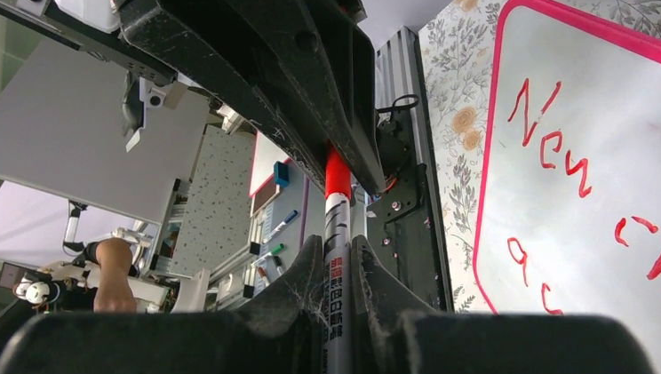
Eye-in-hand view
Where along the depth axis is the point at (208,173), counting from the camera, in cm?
250.3
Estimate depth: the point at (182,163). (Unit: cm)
248.6
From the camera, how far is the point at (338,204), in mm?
157
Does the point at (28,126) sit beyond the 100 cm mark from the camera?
Yes
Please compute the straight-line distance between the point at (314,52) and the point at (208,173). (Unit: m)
2.482
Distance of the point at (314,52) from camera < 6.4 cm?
No
